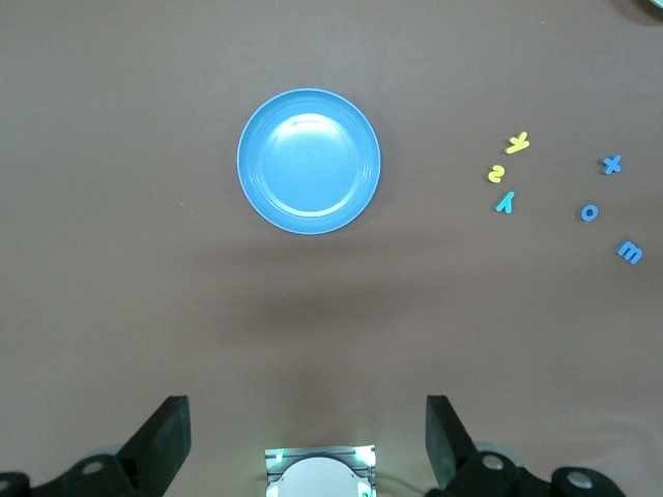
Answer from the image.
Operator: distance camera point (295, 135)
(Unit: inches)
Robot: 22.1
Operator: I'd like the distance from the camera to point (130, 162). (Unit: inches)
Robot: 22.4
Operator: What distance separates point (295, 135) from point (477, 217), in inches?
Robot: 11.6
Operator: Between point (17, 299) and point (626, 435), which is further from where the shot was taken?
Robot: point (626, 435)
